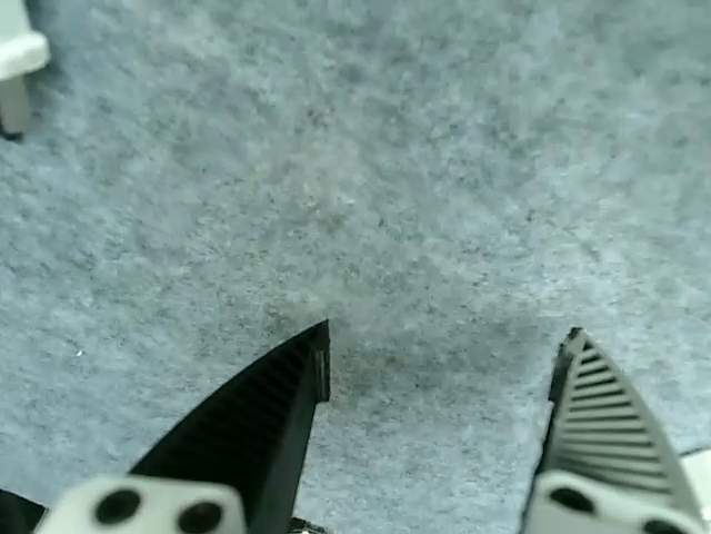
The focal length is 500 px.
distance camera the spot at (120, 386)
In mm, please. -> 180 millimetres
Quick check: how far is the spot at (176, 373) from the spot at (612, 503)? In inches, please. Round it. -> 5 inches
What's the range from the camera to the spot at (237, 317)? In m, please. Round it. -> 0.14 metres
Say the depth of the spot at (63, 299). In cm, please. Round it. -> 15 centimetres
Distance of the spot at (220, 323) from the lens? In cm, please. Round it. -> 15 centimetres
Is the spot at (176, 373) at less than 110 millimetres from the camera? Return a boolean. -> False
